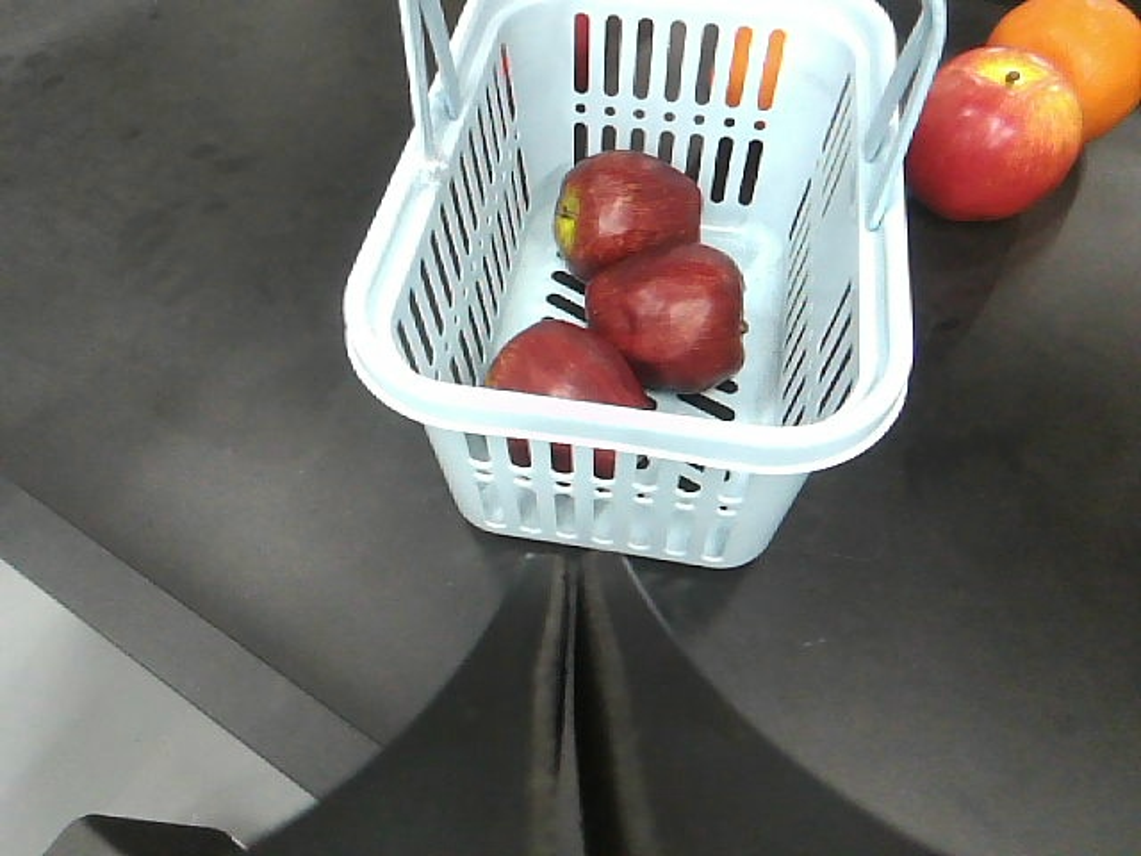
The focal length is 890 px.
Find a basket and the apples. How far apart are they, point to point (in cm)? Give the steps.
Basket: pixel (607, 510), depth ≈ 37.2 cm
Apples: pixel (560, 364), depth ≈ 38.6 cm
Difference across the image ≈ 6.5 cm
Depth difference = 38.6 − 37.2 = 1.4 cm
Straight-line distance = √(difference across the image² + depth difference²) = √(6.5² + 1.4²) = 6.6 cm
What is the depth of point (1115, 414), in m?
0.465
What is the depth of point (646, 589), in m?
0.409
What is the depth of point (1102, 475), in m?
0.443
